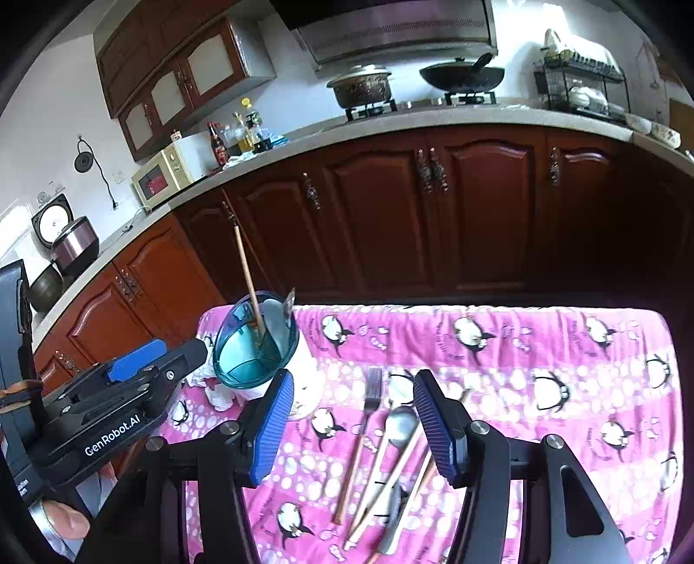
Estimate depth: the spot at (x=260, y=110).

The camera is 114.0 centimetres from the spot at (x=260, y=110).

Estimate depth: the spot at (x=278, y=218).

The camera is 100.3 centimetres from the spot at (x=278, y=218).

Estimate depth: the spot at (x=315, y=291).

The camera is 123.8 centimetres from the spot at (x=315, y=291).

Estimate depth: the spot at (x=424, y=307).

The camera is 35.9 centimetres from the spot at (x=424, y=307).

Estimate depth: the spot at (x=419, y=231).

The camera is 89.8 centimetres from the spot at (x=419, y=231).

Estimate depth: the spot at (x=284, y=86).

The camera is 102.6 centimetres from the spot at (x=284, y=86).

